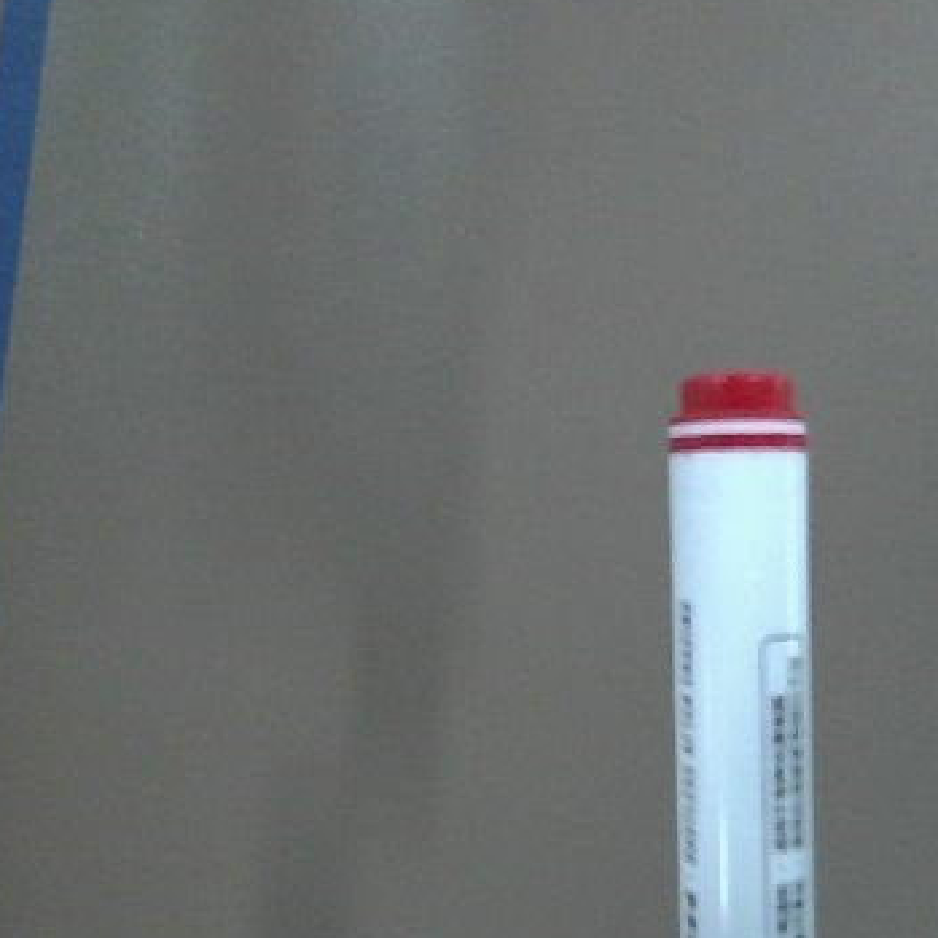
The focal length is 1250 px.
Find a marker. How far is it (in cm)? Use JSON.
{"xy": [740, 434], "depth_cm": 12.1}
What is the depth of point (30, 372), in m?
0.251
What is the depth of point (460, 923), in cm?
25.4
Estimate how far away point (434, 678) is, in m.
0.256
